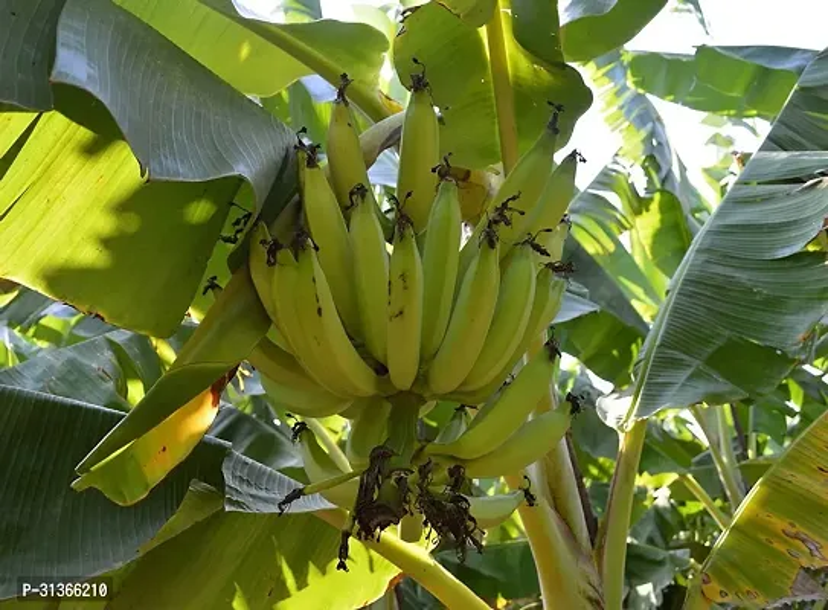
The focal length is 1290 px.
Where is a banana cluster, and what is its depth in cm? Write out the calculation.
Position in the image: (414, 310)
Edge pixels: (414, 77), (418, 539)
Size in the image = √((418 - 414)² + (539 - 77)²) = 462 px
Physical size ≈ 44.0 cm
Depth = focal length · physical size / size in the image = 1290 · 44.0 / 462 = 122.9 cm
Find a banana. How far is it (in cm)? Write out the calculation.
Position in the image: (328, 237)
Edge pixels: (302, 145), (357, 336)
Size in the image = √((357 - 302)² + (336 - 145)²) = 199 px
Physical size ≈ 18.8 cm
Depth = focal length · physical size / size in the image = 1290 · 18.8 / 199 = 121.9 cm
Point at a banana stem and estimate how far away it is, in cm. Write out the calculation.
Position in the image: (718, 455)
Edge pixels: (697, 404), (738, 504)
Size in the image = √((738 - 697)² + (504 - 404)²) = 108 px
Physical size ≈ 19.0 cm
Depth = focal length · physical size / size in the image = 1290 · 19.0 / 108 = 226.9 cm
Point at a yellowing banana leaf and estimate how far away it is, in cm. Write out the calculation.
Position in the image: (194, 365)
Edge pixels: (84, 473), (258, 296)
Size in the image = √((258 - 84)² + (473 - 296)²) = 248 px
Physical size ≈ 21.5 cm
Depth = focal length · physical size / size in the image = 1290 · 21.5 / 248 = 111.8 cm
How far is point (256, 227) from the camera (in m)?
1.19
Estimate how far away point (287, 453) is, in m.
1.84
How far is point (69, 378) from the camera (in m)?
1.72
